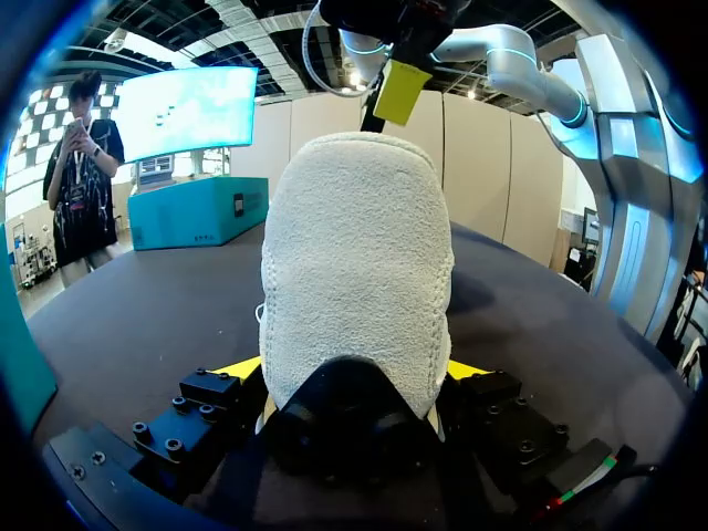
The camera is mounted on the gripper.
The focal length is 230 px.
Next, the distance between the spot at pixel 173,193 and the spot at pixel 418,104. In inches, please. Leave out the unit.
88.6

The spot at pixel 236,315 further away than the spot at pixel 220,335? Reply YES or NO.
YES.

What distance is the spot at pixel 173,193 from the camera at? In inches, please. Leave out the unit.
14.5

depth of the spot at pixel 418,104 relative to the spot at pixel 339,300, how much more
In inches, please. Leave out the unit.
66.8

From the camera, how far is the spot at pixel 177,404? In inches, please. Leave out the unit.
2.2

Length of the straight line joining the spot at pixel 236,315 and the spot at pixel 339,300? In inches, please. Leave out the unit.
6.5

